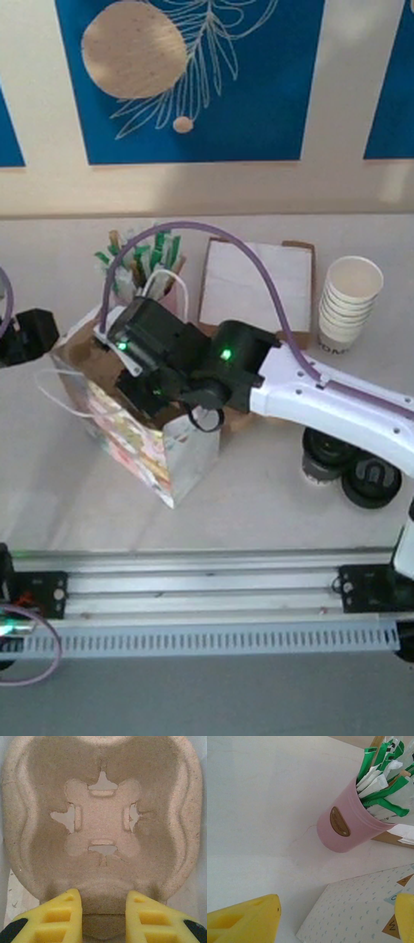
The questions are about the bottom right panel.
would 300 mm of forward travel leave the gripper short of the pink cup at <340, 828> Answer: Nope.
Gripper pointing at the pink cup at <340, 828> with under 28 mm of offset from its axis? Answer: Nope.
